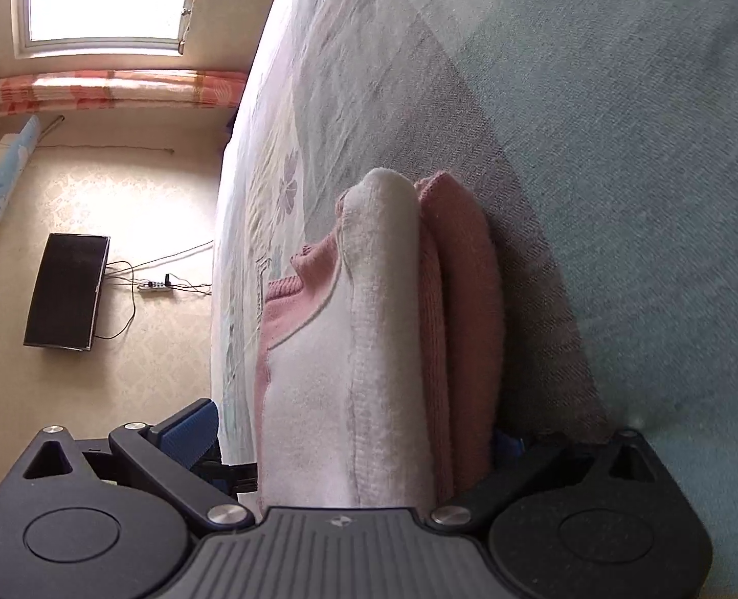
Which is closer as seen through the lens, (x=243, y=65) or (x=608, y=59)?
(x=608, y=59)

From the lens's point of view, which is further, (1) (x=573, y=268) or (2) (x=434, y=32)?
(2) (x=434, y=32)

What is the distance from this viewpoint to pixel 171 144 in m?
2.462

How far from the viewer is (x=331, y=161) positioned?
1.044ft

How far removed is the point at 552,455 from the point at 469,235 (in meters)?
0.072

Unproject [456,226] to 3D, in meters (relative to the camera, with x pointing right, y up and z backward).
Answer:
(0.029, 0.024, -0.122)

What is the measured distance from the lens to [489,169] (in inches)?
5.84

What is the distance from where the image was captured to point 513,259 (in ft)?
0.446

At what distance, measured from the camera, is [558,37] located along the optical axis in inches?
4.21

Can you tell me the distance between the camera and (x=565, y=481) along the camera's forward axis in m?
0.081

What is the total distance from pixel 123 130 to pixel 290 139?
9.142 ft

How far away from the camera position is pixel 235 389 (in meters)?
0.733

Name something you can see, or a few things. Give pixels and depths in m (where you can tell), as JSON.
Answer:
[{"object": "black monitor", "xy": [67, 292], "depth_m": 1.640}, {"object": "window", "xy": [97, 5]}]

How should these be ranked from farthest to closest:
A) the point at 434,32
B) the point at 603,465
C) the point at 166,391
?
1. the point at 166,391
2. the point at 434,32
3. the point at 603,465

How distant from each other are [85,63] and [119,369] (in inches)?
87.31

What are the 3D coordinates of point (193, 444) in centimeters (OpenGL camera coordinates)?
(-5.6, -4.6, -10.8)

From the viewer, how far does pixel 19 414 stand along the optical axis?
134.0 cm
